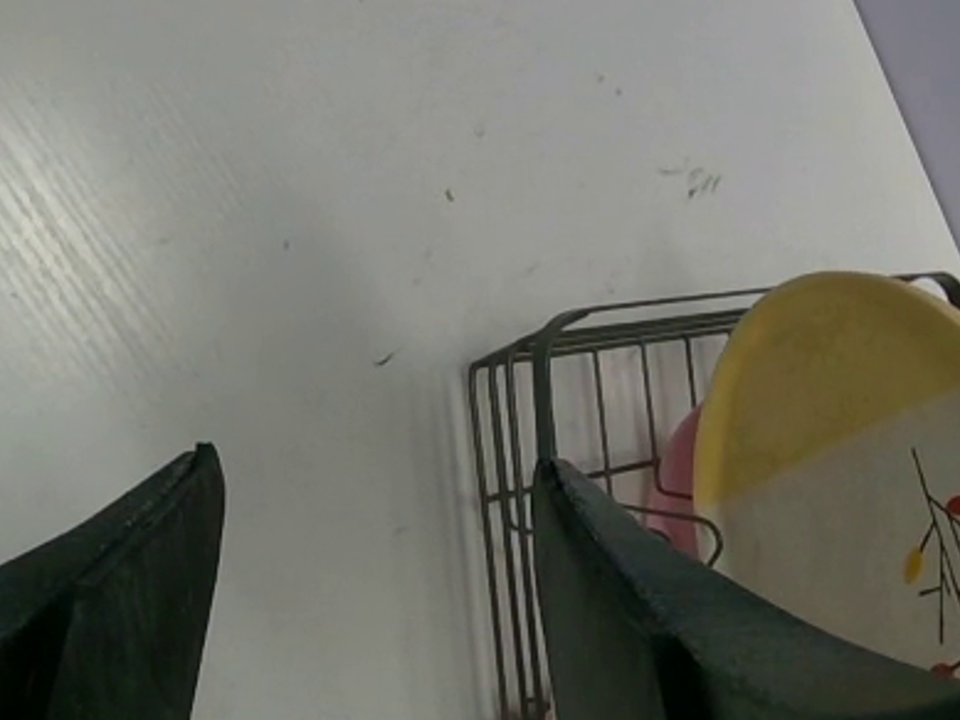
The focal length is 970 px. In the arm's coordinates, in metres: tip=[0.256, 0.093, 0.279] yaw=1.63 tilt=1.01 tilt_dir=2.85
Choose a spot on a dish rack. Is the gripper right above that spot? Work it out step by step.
Dish rack: at (595, 388)
Where the gripper would land: (78, 422)
Gap right in the picture ≈ 0.254 m
Gap up in the picture ≈ 0.016 m
Picture right, in the arm's axes = (cos(yaw), sin(yaw)) = (cos(1.63), sin(1.63)) = (-0.059, 0.998)
Picture up, in the arm's axes = (-sin(yaw), cos(yaw)) = (-0.998, -0.059)
Move = gap right * picture right + gap up * picture up = 0.254 * (-0.059, 0.998) + 0.016 * (-0.998, -0.059) = (-0.031, 0.253) m
New position = tip + move = (0.256, 0.093) + (-0.031, 0.253) = (0.225, 0.346) m
Distance to move = sqrt((-0.031)^2 + 0.253^2) = 0.255 m
Lined up (within 0.02 m)? 0.255 >= 0.02, so no
